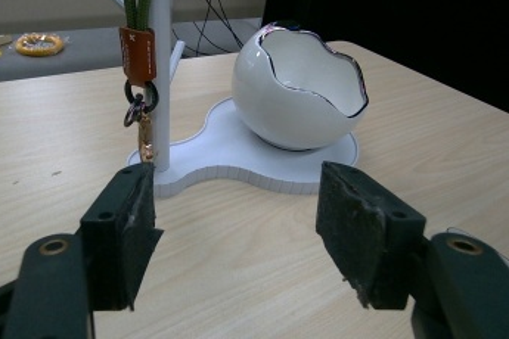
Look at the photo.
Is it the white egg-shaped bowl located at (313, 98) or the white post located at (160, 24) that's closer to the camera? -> The white post
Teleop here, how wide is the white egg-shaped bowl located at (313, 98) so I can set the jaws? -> Roughly 12.2 centimetres
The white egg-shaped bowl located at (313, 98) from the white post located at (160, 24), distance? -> Roughly 13.4 centimetres
